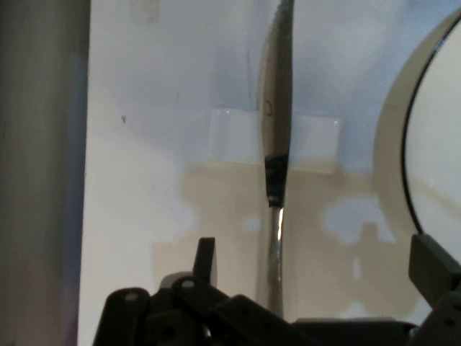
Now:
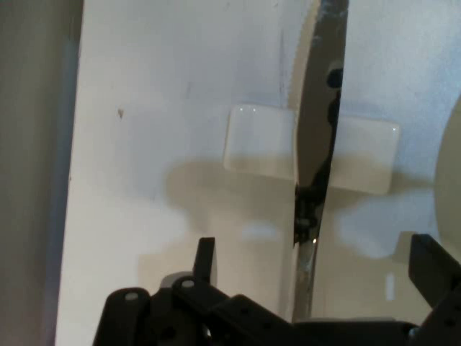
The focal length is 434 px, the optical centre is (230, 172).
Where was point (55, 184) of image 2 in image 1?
[73, 181]
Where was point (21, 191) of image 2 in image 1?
[46, 187]
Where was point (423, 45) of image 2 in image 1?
[356, 56]
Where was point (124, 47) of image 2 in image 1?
[124, 67]
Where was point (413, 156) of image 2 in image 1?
[353, 143]
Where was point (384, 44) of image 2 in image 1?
[326, 56]
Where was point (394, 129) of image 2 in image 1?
[336, 122]
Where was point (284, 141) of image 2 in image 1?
[253, 136]
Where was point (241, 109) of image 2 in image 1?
[218, 112]
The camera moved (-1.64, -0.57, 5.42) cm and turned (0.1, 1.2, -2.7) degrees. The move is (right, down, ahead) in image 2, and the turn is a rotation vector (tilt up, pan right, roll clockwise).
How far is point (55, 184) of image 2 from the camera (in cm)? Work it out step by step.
Match in image 1: (73, 181)
Lens distortion: small
Corrected for the turn = (73, 181) rotated by (-0.1, -1.2, 2.7) degrees = (62, 174)
Shift in y = 174 - 184 = -10 px
Pixels from centre = 174 - 172 = 2 px
Depth = (focal length · move down - pixels from centre · move ahead) / shift = (434 · (-0.57) - 2 · 5.42) / (-10) = (-247.38 - 10.84) / (-10) = -258.22 / (-10) = 25.8 cm
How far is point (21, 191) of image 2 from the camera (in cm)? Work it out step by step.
Match in image 1: (46, 187)
Lens distortion: small
Corrected for the turn = (46, 187) rotated by (-0.1, -1.2, 2.7) degrees = (35, 179)
Shift in x = 35 - 21 = 14 px
Pixels from centre = 35 - 230 = -195 px
Depth = (focal length · move right - pixels from centre · move ahead) / shift = (434 · (-1.64) - (-195) · 5.42) / 14 = (-711.76 - (-1056.9)) / 14 = 345.14 / 14 = 24.7 cm
